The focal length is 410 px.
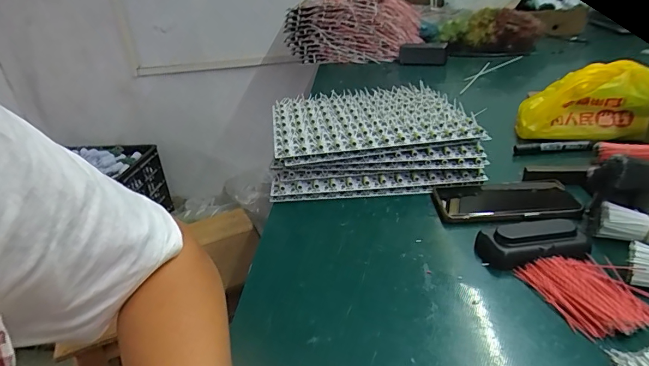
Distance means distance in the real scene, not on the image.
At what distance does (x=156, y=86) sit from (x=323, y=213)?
134.8 centimetres

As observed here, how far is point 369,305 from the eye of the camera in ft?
1.235

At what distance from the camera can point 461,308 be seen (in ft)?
1.191

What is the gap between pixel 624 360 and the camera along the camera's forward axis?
0.968 ft

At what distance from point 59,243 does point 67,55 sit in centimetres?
163.6

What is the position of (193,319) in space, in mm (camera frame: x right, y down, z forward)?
(-90, 94, 284)

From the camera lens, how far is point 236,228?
914 millimetres

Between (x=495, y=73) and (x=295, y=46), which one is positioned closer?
(x=495, y=73)

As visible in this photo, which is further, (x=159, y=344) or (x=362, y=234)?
(x=362, y=234)

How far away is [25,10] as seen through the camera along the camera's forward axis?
1483mm

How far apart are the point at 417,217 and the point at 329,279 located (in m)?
0.153

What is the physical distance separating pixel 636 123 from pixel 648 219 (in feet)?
0.834

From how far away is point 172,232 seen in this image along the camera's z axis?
31.4cm

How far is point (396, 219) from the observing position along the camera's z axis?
0.500 meters

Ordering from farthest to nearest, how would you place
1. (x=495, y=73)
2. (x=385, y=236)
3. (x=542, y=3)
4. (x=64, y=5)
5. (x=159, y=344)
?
(x=64, y=5)
(x=542, y=3)
(x=495, y=73)
(x=385, y=236)
(x=159, y=344)

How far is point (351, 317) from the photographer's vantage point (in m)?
0.364

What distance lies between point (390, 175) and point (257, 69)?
105.3cm

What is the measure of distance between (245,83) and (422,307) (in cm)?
133.0

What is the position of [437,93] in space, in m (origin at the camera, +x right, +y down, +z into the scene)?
(0.205, -0.161, 0.737)

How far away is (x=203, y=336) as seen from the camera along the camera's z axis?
278 millimetres

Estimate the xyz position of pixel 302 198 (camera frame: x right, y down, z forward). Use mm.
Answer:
(-29, 21, 553)

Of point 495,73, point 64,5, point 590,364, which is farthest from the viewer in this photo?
point 64,5
